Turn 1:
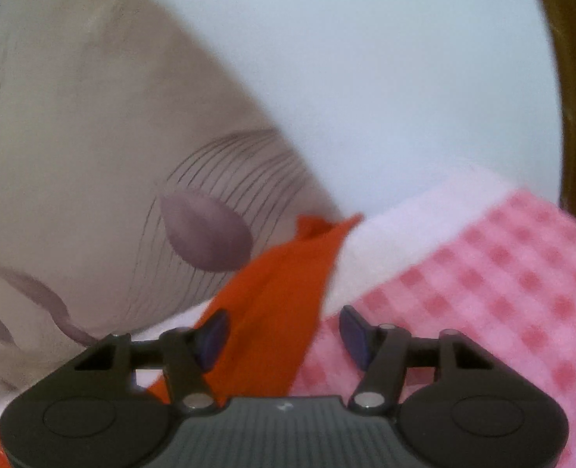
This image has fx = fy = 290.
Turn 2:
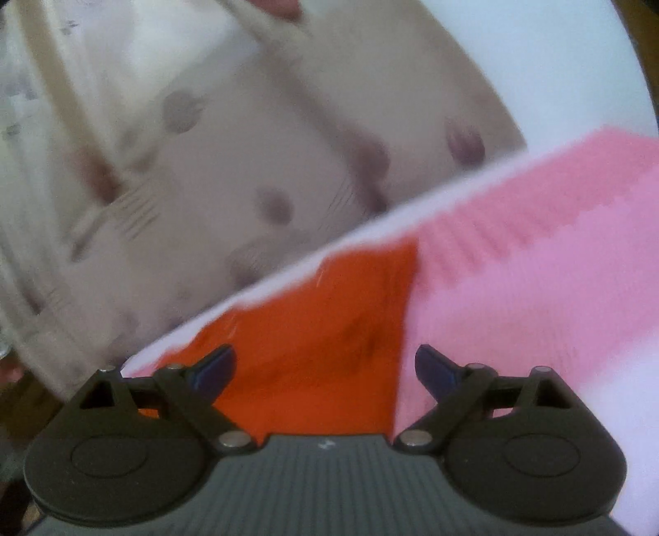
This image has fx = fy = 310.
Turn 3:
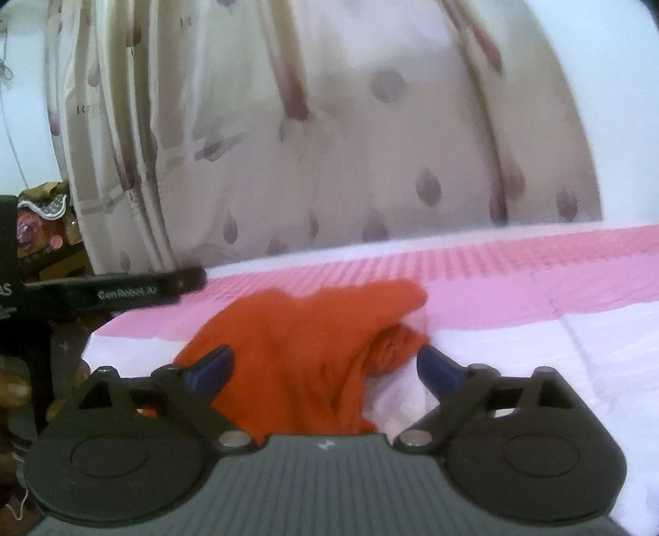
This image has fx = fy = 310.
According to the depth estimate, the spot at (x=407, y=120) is 55.1 cm from the camera.
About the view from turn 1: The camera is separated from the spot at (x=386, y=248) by 20.3 cm.
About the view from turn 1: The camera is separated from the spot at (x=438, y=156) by 21.1 cm.
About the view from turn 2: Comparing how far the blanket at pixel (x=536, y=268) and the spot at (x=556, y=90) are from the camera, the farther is the spot at (x=556, y=90).
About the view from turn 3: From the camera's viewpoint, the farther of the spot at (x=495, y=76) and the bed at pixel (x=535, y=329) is the spot at (x=495, y=76).
